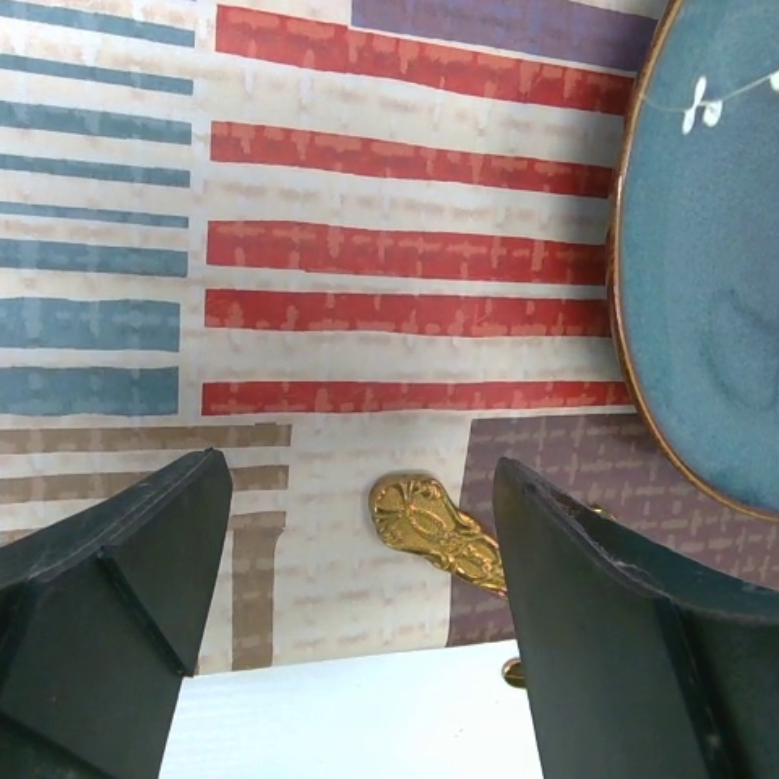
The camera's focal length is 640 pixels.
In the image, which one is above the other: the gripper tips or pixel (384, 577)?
The gripper tips.
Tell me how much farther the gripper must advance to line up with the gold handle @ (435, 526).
1.5 centimetres.
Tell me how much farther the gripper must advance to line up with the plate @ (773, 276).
8.6 centimetres.
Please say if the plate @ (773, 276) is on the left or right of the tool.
Right.
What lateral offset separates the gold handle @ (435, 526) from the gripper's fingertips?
Right 2.4 centimetres.
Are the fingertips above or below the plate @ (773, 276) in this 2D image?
Below.
